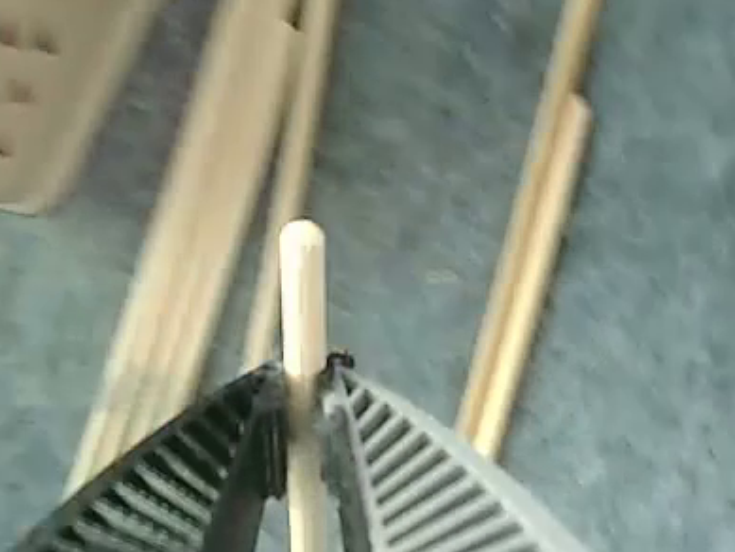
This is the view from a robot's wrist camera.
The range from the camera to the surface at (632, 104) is 0.21 m.
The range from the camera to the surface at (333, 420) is 0.12 m.
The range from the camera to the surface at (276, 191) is 0.23 m.
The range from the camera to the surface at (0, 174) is 0.23 m.
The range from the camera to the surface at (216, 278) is 0.24 m.
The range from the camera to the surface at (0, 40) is 0.19 m.
